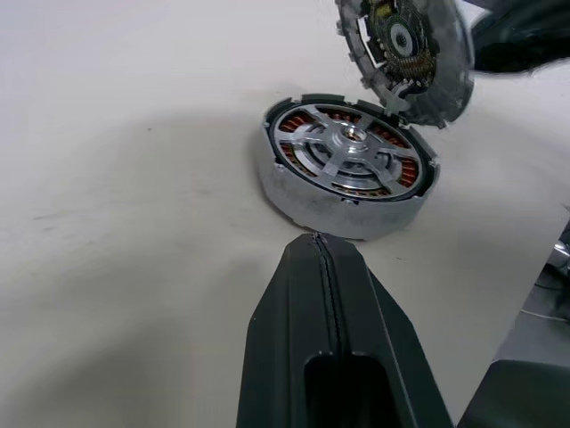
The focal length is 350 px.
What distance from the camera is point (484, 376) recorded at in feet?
0.451

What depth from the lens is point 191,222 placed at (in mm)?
156

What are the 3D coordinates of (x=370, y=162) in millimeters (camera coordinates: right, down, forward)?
(41, -26, 171)

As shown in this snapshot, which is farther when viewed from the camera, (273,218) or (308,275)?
(273,218)

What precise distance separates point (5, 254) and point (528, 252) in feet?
0.817

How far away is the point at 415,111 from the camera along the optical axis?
172 mm

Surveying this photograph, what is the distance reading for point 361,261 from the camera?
76mm

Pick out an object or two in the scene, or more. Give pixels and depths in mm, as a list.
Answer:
- motor housing (403, 173): 174 mm
- spoked rotor (313, 149): 172 mm

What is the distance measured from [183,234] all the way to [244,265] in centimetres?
3.0

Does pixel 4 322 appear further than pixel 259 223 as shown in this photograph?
No

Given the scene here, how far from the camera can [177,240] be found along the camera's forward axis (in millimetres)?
148

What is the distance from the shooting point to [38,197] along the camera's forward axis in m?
0.145

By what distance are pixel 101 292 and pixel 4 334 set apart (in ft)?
0.096

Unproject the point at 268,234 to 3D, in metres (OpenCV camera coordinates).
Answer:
(-0.008, 0.009, 0.163)

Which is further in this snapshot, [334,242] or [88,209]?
[88,209]

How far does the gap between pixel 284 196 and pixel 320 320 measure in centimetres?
10.8

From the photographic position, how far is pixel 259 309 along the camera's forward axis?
0.219ft

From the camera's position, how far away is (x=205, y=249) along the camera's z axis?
14.8 centimetres
